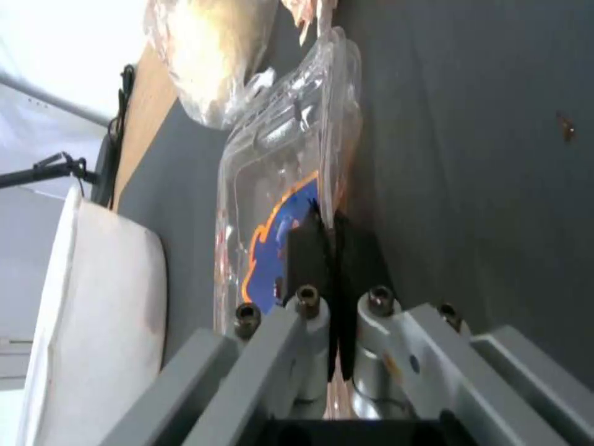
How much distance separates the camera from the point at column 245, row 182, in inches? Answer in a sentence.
The point at column 245, row 182 lies at roughly 6.8 in from the camera.
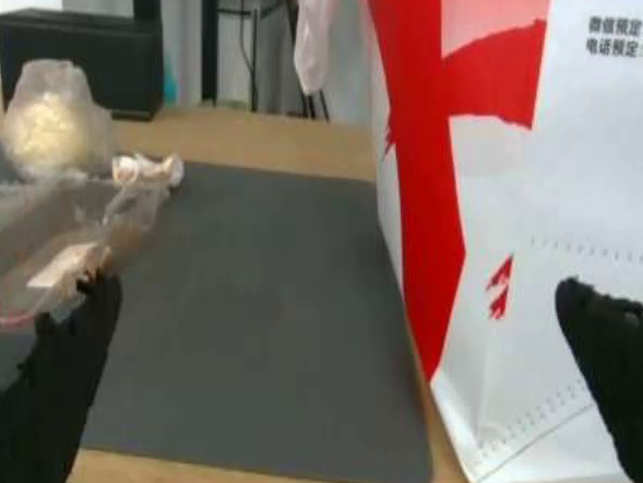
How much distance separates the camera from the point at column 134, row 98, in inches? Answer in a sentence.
The point at column 134, row 98 lies at roughly 28.9 in from the camera.
